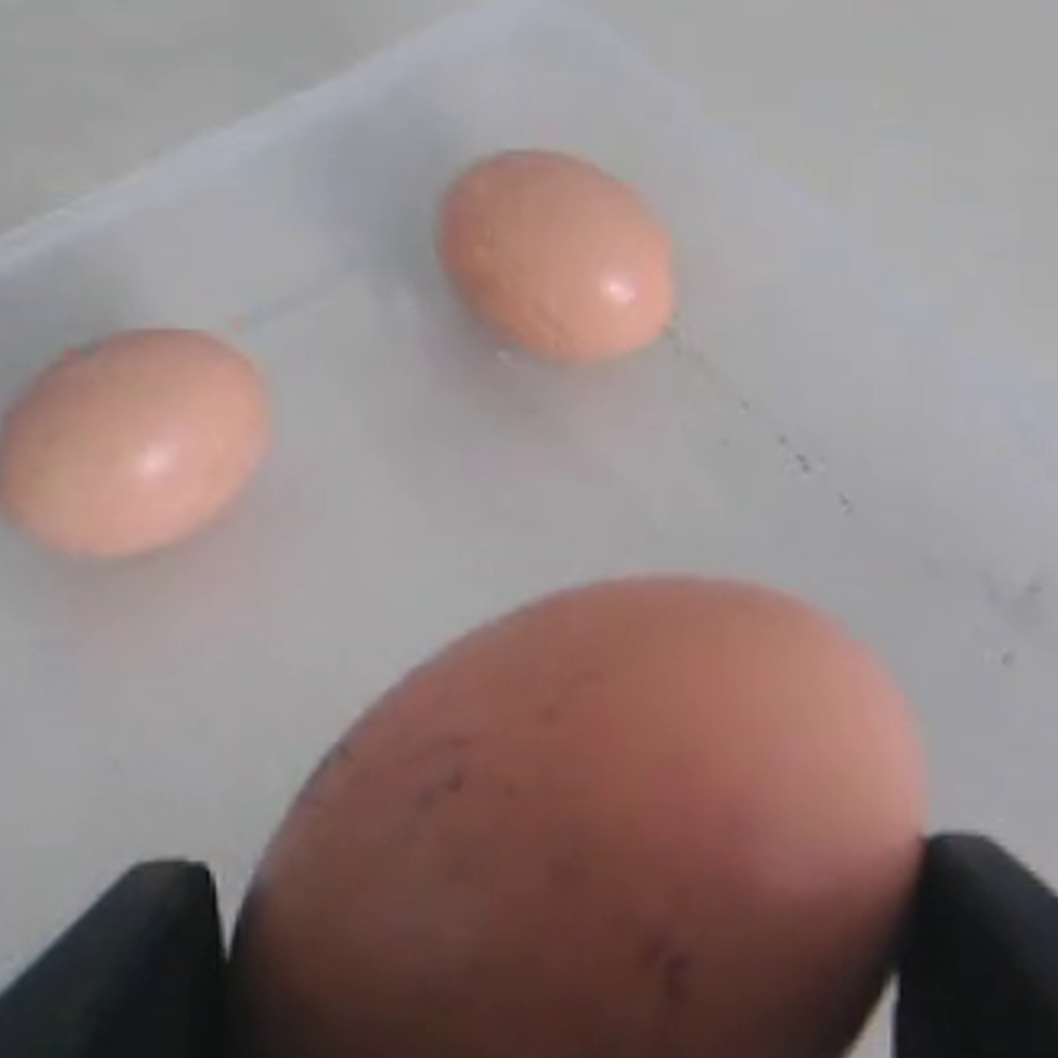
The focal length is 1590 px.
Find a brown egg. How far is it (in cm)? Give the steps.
Location: (130, 443)
Edges: (95, 342), (162, 544)
Apparent size = sqrt((162 - 95)^2 + (544 - 342)^2) = 213 px
Physical size ≈ 4.3 cm
Depth = focal length * physical size / apparent size = 1590 * 4.3 / 213 = 32.1 cm
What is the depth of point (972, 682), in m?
0.338
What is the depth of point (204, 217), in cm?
38.3
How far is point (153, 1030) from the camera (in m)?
0.091
